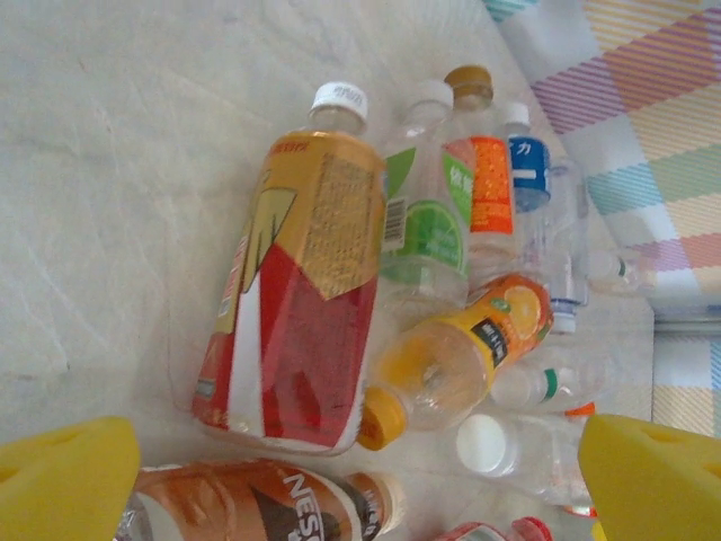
Q: What's the z-distance of the red-and-gold bottle @ 299,304 from the camera in cm? No need to be exact. Digits only.
A: 18
Q: Should the hand be moved left or right to match up with the red-and-gold bottle @ 299,304?
A: left
